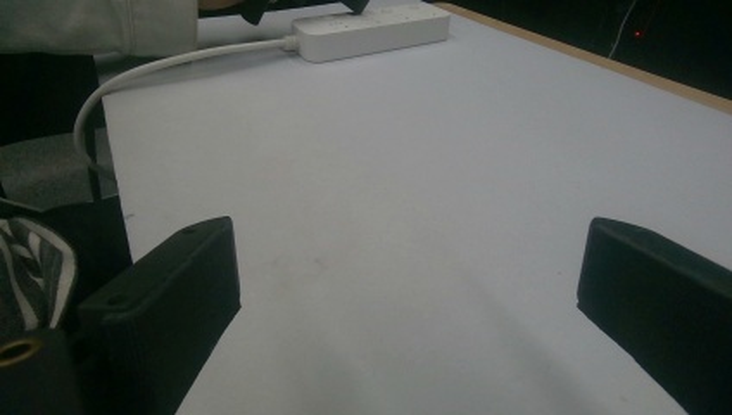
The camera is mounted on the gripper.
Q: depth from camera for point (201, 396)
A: 151 millimetres
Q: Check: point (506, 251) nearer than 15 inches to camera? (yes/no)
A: yes
